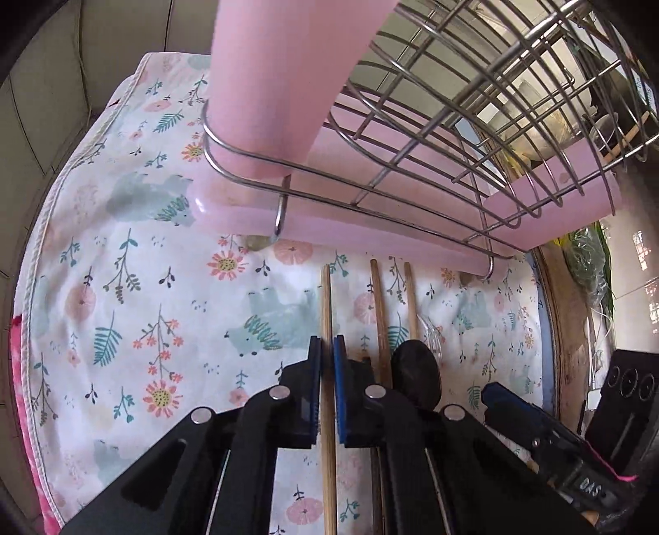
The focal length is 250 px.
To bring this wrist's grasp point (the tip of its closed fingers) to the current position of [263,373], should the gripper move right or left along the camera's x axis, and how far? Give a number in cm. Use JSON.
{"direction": "left", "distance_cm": 3.5}

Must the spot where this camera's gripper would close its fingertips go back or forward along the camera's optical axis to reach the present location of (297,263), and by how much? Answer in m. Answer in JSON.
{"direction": "forward", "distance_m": 0.025}

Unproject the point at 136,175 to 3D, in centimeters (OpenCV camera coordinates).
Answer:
(-12.7, -7.0, 12.3)

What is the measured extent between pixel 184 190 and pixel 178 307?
0.076 meters

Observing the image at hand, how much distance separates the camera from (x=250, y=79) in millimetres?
64

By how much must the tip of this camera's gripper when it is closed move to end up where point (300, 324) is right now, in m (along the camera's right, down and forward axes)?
(-0.015, -0.009, 0.013)

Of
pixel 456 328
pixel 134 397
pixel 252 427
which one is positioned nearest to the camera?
pixel 252 427

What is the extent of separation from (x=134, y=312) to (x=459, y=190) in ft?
0.832

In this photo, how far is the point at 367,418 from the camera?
7.5 centimetres

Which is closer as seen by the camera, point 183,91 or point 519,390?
point 183,91

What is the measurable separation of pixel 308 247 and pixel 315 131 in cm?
7.7

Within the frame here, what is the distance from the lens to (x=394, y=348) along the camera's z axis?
16.0 cm

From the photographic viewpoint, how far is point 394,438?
61 millimetres

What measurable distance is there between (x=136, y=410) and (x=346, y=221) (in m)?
0.158

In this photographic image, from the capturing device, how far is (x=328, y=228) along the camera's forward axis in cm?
13.5

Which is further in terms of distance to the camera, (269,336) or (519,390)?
(519,390)

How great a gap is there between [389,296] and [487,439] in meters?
0.125

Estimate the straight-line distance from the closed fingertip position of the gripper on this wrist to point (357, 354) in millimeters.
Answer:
29

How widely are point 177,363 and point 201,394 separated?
2.0 centimetres

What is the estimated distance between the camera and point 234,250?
0.479ft

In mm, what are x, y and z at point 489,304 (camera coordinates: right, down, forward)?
(167, 25, 222)

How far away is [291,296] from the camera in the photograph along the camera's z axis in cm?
14.7

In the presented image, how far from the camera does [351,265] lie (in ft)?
0.552

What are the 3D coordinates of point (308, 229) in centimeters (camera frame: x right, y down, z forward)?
(-1.0, -2.7, 13.2)

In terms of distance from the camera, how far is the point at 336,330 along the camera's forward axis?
0.150 metres

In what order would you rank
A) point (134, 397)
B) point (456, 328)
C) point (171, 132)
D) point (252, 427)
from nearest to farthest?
1. point (252, 427)
2. point (134, 397)
3. point (171, 132)
4. point (456, 328)

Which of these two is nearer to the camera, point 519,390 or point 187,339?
point 187,339
